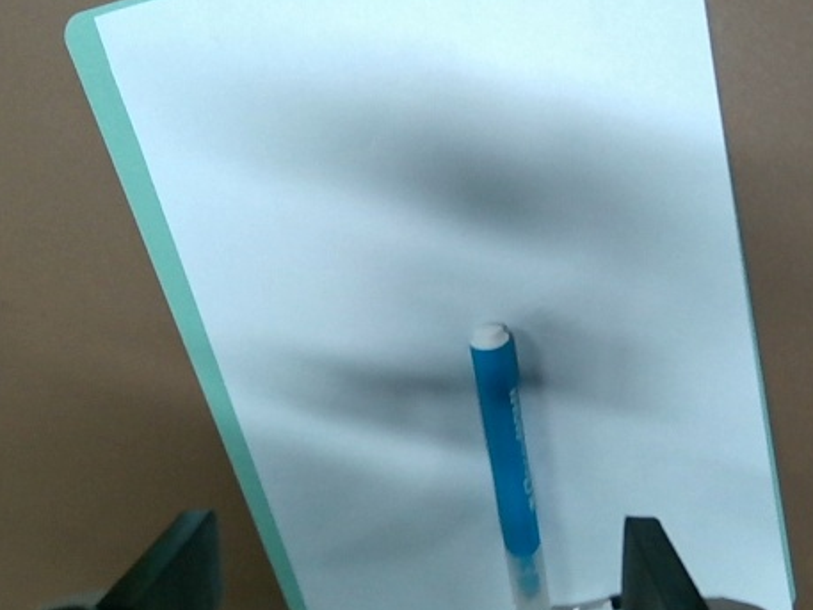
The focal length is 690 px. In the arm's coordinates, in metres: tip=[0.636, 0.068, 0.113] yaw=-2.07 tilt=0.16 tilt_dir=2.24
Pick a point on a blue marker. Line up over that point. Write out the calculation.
Blue marker: at (493, 345)
Going straight down, the gripper lands at: (459, 359)
Offset right in the picture ≈ 0.014 m
Offset up in the picture ≈ 0.010 m
Picture right, in the arm's axes = (cos(yaw), sin(yaw)) = (cos(-2.07), sin(-2.07)) = (-0.479, -0.878)
Picture up, in the arm's axes = (-sin(yaw), cos(yaw)) = (0.878, -0.479)
Move = offset right · picture right + offset up · picture up = 0.014 · (-0.479, -0.878) + 0.010 · (0.878, -0.479) = (0.002, -0.017) m
Goal = tip + move = (0.636, 0.068) + (0.002, -0.017) = (0.638, 0.051) m
Distance to move = √(0.002² + (-0.017)²) = 0.017 m
Lined up before moving (within 0.02 m)? 0.017 < 0.02, so yes
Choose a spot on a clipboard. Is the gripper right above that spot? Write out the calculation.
Clipboard: at (415, 127)
Going straight down, the gripper lands at: (459, 359)
Offset right in the picture ≈ -0.014 m
Offset up in the picture ≈ 0.090 m
Picture right, in the arm's axes = (cos(yaw), sin(yaw)) = (cos(-2.07), sin(-2.07)) = (-0.479, -0.878)
Picture up, in the arm's axes = (-sin(yaw), cos(yaw)) = (0.878, -0.479)
Move = offset right · picture right + offset up · picture up = -0.014 · (-0.479, -0.878) + 0.090 · (0.878, -0.479) = (0.086, -0.031) m
Goal = tip + move = (0.636, 0.068) + (0.086, -0.031) = (0.722, 0.037) m
Distance to move = √(0.086² + (-0.031)²) = 0.091 m
Lined up (within 0.02 m)? 0.091 ≥ 0.02, so no
